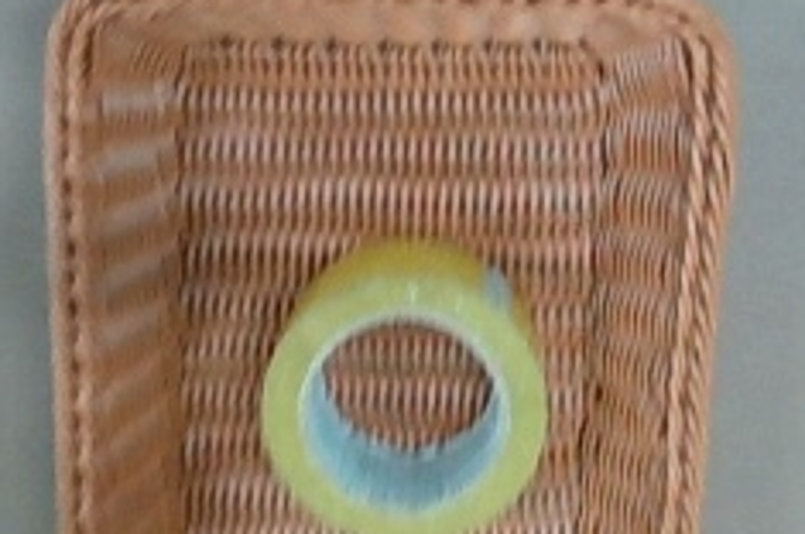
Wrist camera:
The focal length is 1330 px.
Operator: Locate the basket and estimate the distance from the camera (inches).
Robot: x=77, y=402, 19 inches
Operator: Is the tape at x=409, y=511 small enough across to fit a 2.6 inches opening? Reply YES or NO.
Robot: NO
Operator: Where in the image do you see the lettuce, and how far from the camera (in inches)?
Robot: I'd need a view that shows the lettuce, and this one doesn't.
